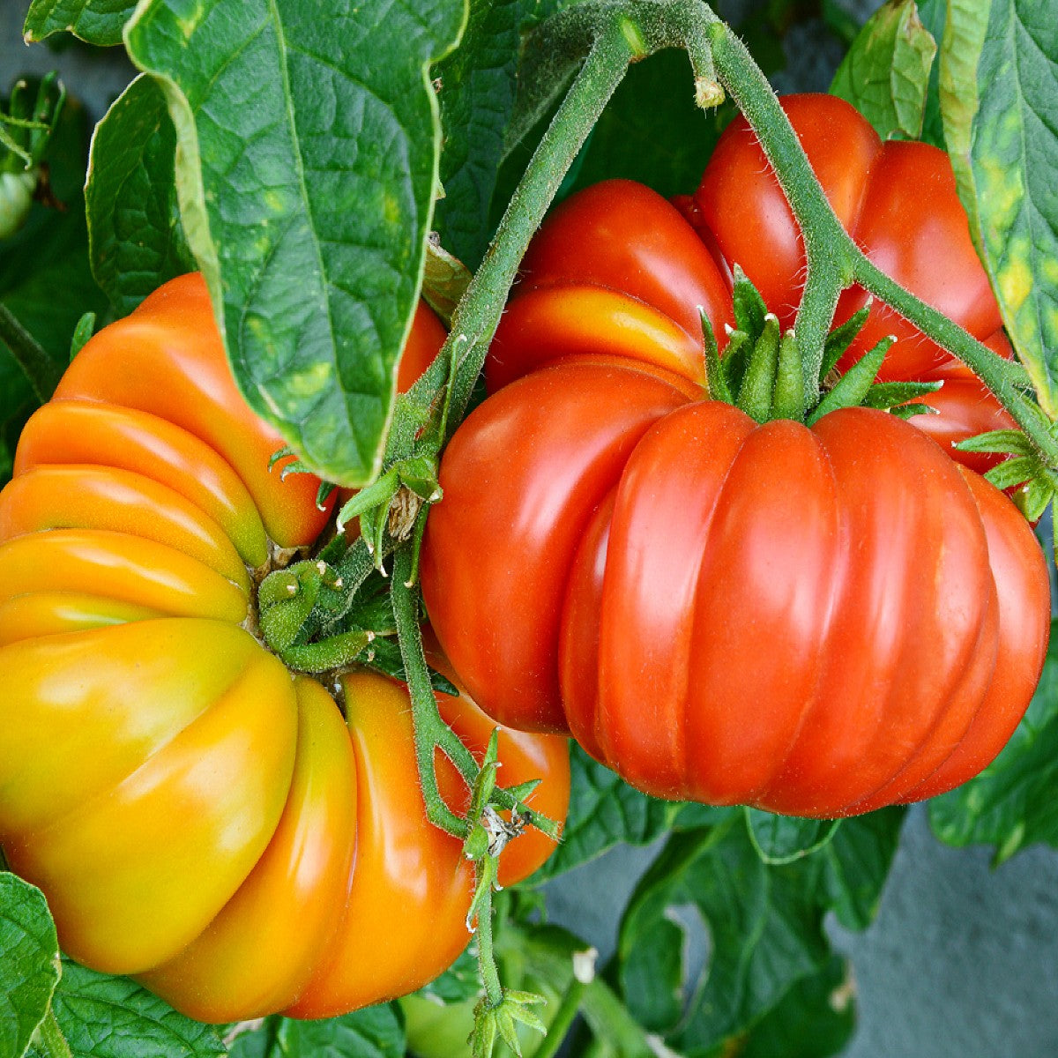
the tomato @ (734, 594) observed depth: 26.1 cm
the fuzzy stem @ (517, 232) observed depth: 29.9 cm
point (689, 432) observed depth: 27.0 cm
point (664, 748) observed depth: 27.1 cm
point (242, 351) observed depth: 25.4 cm
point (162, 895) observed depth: 27.9 cm
